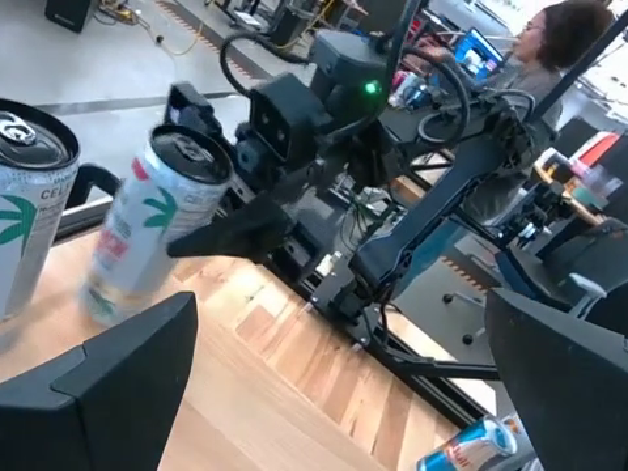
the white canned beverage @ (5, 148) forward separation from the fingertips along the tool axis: 4 inches
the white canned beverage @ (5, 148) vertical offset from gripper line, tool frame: Up by 1 inch
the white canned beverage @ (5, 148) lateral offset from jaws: Left by 6 inches
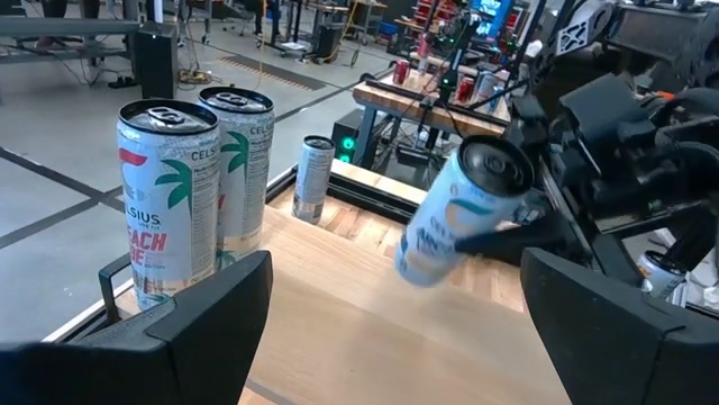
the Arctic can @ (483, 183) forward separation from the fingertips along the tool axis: 5 inches
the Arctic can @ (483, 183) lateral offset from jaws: Right by 3 inches
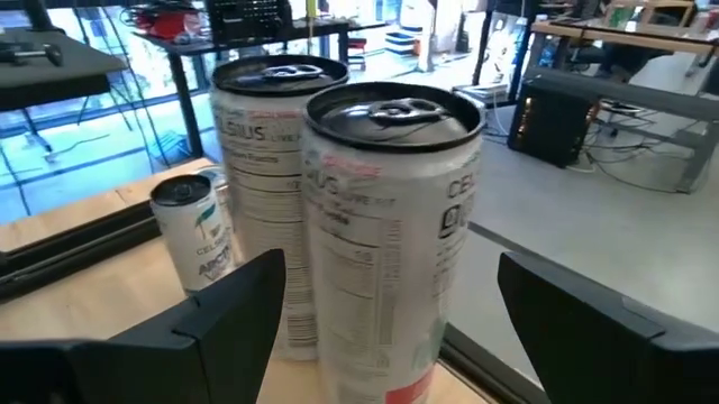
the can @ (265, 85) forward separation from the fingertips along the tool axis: 2 inches
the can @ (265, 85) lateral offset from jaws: Left by 2 inches
